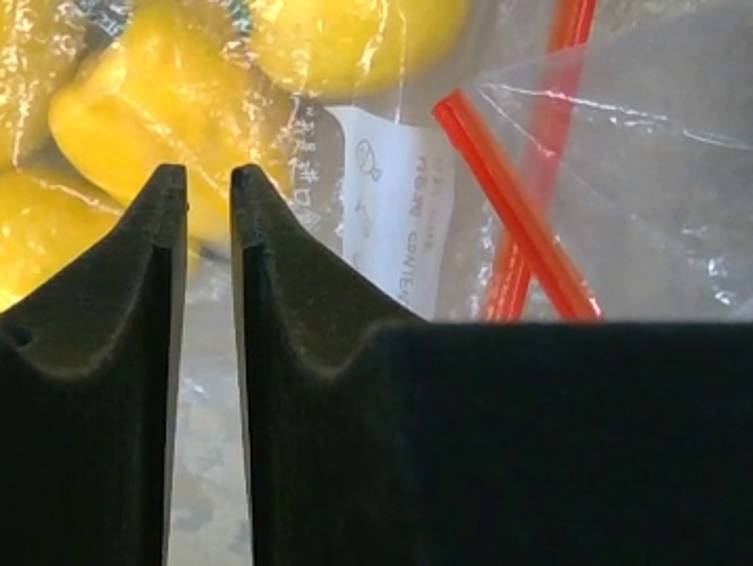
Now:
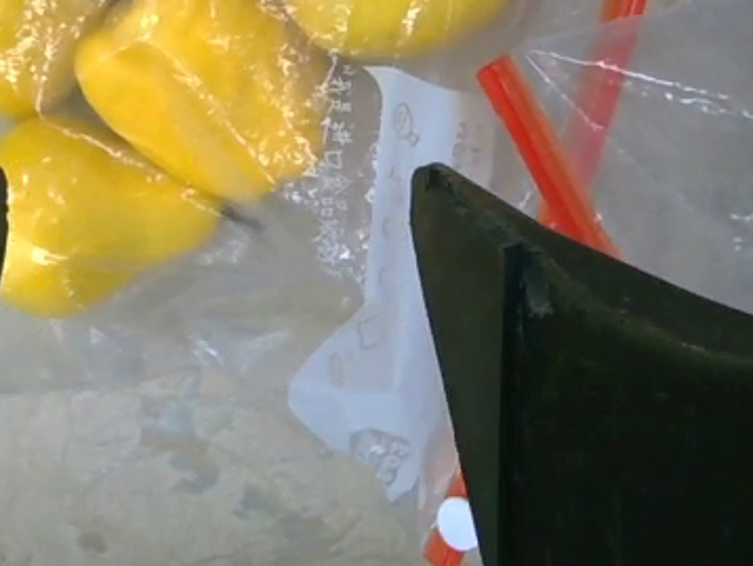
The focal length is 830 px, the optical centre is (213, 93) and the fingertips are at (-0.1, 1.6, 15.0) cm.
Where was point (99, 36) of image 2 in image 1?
[71, 91]
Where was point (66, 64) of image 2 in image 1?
[40, 118]
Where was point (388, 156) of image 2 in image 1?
[353, 191]
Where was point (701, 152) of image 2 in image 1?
[649, 171]
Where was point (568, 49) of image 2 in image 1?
[518, 80]
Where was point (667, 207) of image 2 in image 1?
[623, 225]
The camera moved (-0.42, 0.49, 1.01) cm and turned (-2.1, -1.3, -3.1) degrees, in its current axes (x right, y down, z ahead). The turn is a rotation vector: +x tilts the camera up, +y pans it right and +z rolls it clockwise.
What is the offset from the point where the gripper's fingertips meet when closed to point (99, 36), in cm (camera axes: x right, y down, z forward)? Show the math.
Same point in image 1: (71, 91)
Lens distortion: small
With the camera's turn undone = (71, 91) rotated by (2.1, 1.3, 3.1) degrees = (91, 53)
Disparity in y = 53 - 36 = 17 px
Pixels from centre = 53 - 93 = -40 px
Depth = (focal length * move down - pixels from centre * move ahead) / disparity = (830 * 0.49 - (-40) * 1.01) / 17 = (406.7 - (-40.4)) / 17 = 447.1 / 17 = 26.3 cm
Right of the camera = (x - centre x) * depth / focal length = (99 - 213) * 26.3 / 830 = -3.6 cm
Down from the camera = (y - centre y) * depth / focal length = (36 - 93) * 26.3 / 830 = -1.8 cm
From the fingertips = (right, down, depth) - fingertips = (-3.6, -1.8, 26.3) - (-0.1, 1.6, 15.0) = (-3.5, -3.4, 11.3) cm
Is that point where the fingertips would close? no
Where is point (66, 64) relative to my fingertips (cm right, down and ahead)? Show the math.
Same point in image 1: (40, 118)
Lens distortion: small
With the camera's turn undone = (40, 118) rotated by (2.1, 1.3, 3.1) degrees = (59, 79)
Disparity in y = 79 - 64 = 15 px
Pixels from centre = 79 - 93 = -14 px
Depth = (focal length * move down - pixels from centre * move ahead) / disparity = (830 * 0.49 - (-14) * 1.01) / 15 = (406.7 - (-14.14)) / 15 = 420.84 / 15 = 28.1 cm
Right of the camera = (x - centre x) * depth / focal length = (66 - 213) * 28.1 / 830 = -5.0 cm
Down from the camera = (y - centre y) * depth / focal length = (64 - 93) * 28.1 / 830 = -1.0 cm
From the fingertips = (right, down, depth) - fingertips = (-5.0, -1.0, 28.1) - (-0.1, 1.6, 15.0) = (-4.9, -2.6, 13.1) cm
Is that point where the fingertips would close? no
